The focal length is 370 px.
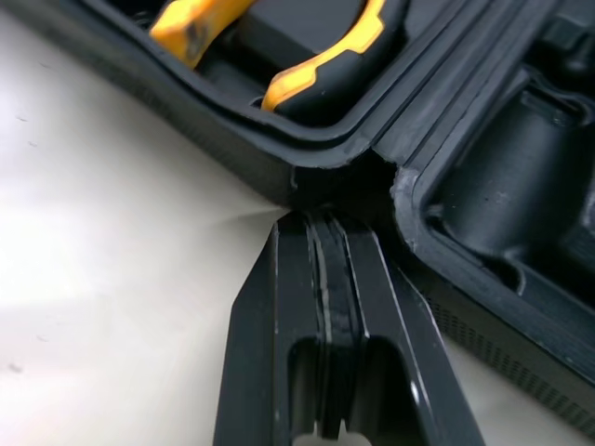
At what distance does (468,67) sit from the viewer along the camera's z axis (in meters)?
0.088

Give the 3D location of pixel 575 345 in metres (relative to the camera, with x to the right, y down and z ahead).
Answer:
(0.047, 0.021, 0.061)

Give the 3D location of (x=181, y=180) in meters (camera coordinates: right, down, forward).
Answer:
(-0.032, -0.012, 0.100)

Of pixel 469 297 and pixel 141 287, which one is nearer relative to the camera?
pixel 469 297

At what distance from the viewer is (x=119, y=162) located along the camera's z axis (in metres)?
0.101

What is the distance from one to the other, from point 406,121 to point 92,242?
80 mm

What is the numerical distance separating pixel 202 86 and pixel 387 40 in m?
0.050

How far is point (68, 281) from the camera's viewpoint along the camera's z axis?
0.087 m

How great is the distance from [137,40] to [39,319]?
0.217 feet

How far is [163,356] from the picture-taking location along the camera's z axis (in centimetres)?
8.2

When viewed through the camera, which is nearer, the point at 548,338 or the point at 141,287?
the point at 548,338

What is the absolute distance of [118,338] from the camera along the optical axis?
83 mm

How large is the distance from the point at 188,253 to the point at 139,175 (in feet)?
0.088

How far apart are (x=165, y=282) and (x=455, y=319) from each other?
6.6 centimetres

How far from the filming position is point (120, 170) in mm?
100

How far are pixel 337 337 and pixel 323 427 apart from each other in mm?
19

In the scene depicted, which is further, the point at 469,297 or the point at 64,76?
the point at 64,76

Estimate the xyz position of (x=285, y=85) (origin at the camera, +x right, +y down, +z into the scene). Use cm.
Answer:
(-0.3, -2.9, 7.9)

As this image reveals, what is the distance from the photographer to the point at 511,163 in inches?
4.13

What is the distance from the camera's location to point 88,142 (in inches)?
4.03

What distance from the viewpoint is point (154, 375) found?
0.265 feet
